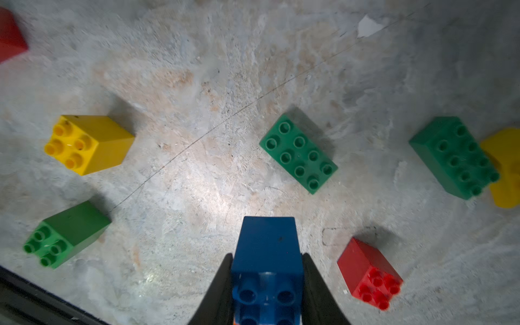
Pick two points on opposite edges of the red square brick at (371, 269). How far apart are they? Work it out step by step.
Physical size ≈ 4.7 cm
Opposite edges: (355, 297), (382, 254)
Apparent size = √((382 − 355)² + (297 − 254)²) = 51 px
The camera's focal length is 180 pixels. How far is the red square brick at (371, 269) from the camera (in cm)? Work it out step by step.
Distance from the camera = focal length × physical size ÷ apparent size = 180 × 4.7 ÷ 51 = 16.6 cm
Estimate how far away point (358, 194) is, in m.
0.180
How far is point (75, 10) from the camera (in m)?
0.154
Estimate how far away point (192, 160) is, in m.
0.177
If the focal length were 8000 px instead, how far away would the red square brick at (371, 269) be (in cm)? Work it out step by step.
Distance from the camera = focal length × physical size ÷ apparent size = 8000 × 4.7 ÷ 51 = 737.3 cm
